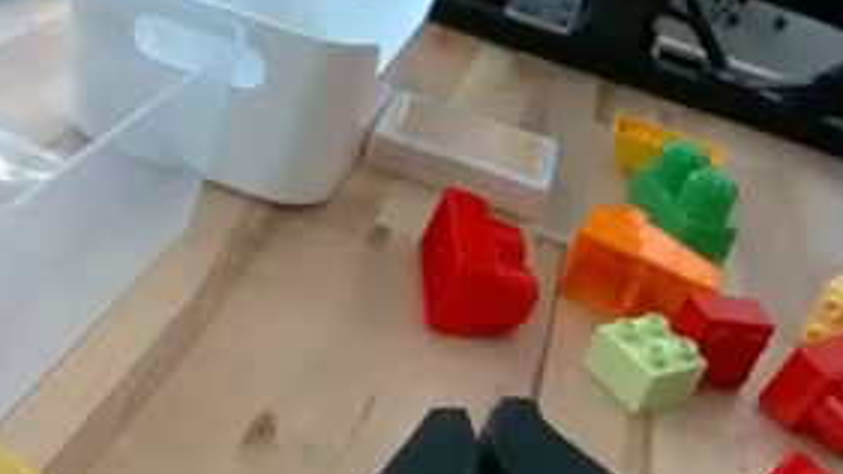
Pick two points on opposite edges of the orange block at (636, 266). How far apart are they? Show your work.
Physical size: about 5.4 cm
Endpoints: (573, 240), (695, 291)
Size in the image = sqrt((695 - 573)^2 + (291 - 240)^2) = 132 px
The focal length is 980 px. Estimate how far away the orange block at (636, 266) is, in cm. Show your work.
Depth = focal length * physical size / size in the image = 980 * 5.4 / 132 = 40.1 cm
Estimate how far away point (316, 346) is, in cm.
35.3
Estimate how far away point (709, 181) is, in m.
0.486
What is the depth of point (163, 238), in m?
0.372
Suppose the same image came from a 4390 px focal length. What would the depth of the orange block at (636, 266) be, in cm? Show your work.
Depth = focal length * physical size / size in the image = 4390 * 5.4 / 132 = 179.6 cm
